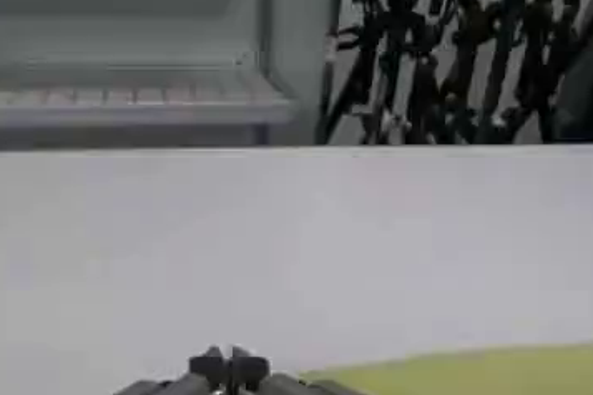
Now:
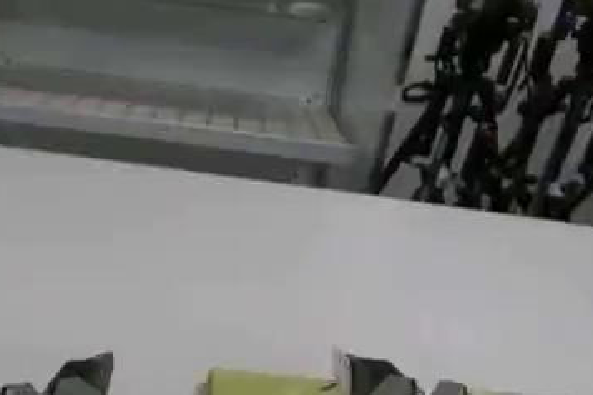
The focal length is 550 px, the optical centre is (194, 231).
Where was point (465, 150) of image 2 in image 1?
[407, 89]
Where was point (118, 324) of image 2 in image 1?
[52, 361]
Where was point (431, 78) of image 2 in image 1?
[359, 21]
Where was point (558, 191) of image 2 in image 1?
[499, 120]
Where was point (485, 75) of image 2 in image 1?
[415, 9]
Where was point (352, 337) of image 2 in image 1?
[350, 322]
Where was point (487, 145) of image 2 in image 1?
[427, 81]
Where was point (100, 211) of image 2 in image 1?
[17, 215]
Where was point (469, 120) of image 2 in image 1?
[406, 58]
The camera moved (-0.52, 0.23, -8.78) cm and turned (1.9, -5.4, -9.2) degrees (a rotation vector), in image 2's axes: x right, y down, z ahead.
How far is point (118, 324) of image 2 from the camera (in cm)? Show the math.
Same point in image 1: (52, 361)
Lens distortion: small
With the camera's turn undone = (52, 361) rotated by (-1.9, 5.4, 9.2) degrees = (85, 357)
Parallax in x = 85 - 118 = -33 px
Pixels from centre = 85 - 194 = -109 px
Depth = (focal length × move right - pixels from centre × move ahead) / parallax = (550 × (-0.52) - (-109) × (-8.78)) / (-33) = (-286 - 957.02) / (-33) = -1243.02 / (-33) = 37.7 cm
